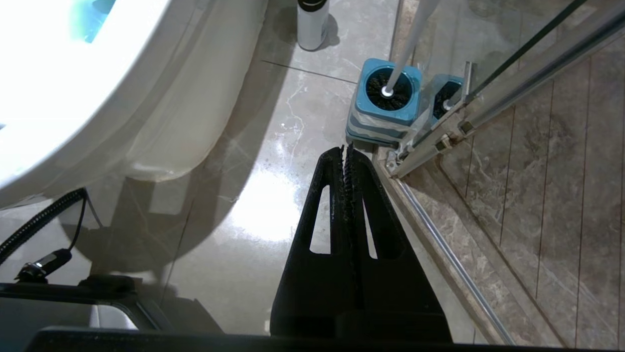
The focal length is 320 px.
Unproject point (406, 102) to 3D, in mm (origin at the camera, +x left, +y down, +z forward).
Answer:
(-157, -122, 541)

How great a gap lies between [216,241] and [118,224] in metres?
0.201

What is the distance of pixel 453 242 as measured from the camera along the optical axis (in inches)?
23.86

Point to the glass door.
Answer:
(515, 68)

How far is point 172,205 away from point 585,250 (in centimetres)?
84.5

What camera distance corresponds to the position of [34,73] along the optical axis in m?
0.433

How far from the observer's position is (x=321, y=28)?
26.33 inches

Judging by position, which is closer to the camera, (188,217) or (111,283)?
(111,283)

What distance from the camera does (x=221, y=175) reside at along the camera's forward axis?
66.5cm

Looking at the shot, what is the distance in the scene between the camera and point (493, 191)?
0.656 metres

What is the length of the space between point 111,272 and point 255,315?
0.953ft

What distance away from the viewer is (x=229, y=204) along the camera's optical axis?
65.4 cm

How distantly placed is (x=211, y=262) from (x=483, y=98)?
539 mm

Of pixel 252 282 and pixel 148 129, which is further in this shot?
pixel 252 282

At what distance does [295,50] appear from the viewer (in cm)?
73.0

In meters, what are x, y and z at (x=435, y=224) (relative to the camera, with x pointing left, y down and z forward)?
(-0.232, 0.092, 0.613)

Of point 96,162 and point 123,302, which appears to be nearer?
point 96,162

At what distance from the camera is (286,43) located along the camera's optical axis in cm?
73.2
